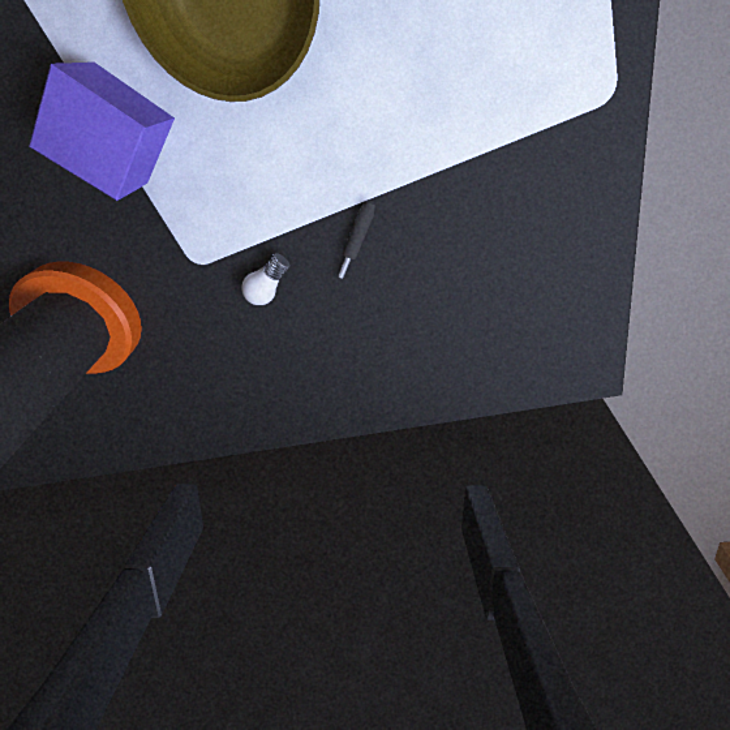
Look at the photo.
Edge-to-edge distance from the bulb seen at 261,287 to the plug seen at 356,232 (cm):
3.5 centimeters
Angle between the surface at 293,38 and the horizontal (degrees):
52 deg
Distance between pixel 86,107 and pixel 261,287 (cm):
13.8 centimeters
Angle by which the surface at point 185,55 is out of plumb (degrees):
38 deg
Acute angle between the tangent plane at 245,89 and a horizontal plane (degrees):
61 deg
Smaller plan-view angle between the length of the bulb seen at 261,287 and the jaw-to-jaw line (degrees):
49 deg
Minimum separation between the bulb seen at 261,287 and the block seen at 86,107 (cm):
8.6 centimeters
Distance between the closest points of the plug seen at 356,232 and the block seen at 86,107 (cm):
12.6 centimeters
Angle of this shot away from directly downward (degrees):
34 deg
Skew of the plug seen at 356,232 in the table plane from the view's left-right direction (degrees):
68 deg
